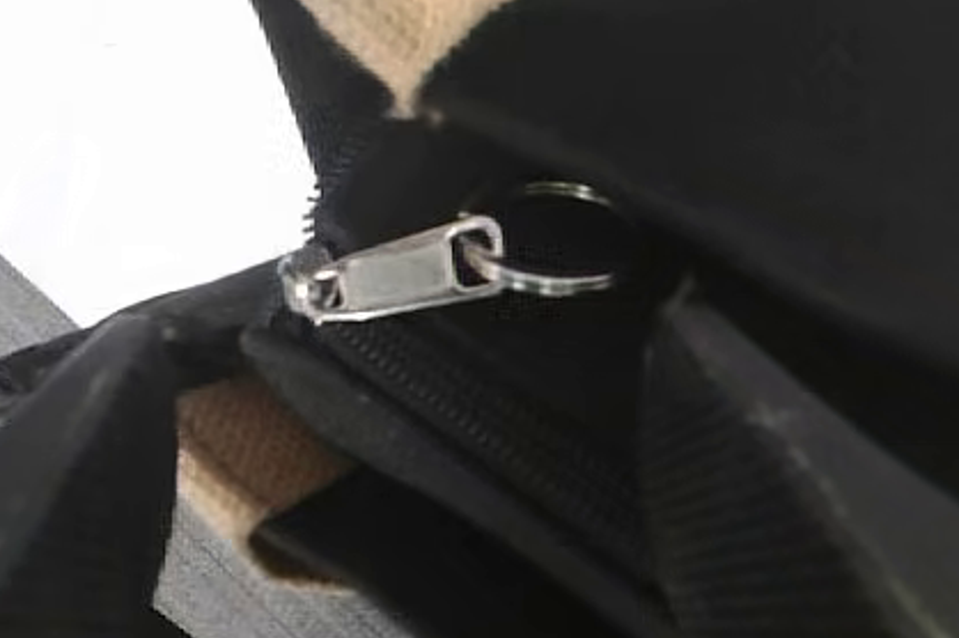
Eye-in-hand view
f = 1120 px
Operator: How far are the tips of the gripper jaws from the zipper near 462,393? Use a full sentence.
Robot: From the fingertips, the distance to the zipper near 462,393 comes to 16 mm.
